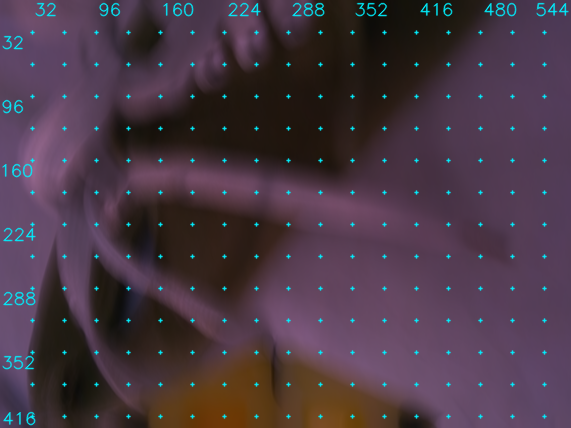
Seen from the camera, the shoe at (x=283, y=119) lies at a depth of 109 millimetres.
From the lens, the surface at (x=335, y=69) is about 106 millimetres away.
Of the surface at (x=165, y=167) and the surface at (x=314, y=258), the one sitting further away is the surface at (x=314, y=258).
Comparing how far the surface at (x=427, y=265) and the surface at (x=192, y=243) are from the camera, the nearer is the surface at (x=192, y=243).
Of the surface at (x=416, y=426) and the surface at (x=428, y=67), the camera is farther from the surface at (x=428, y=67).
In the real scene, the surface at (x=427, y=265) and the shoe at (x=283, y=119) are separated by 78 millimetres, point to point.
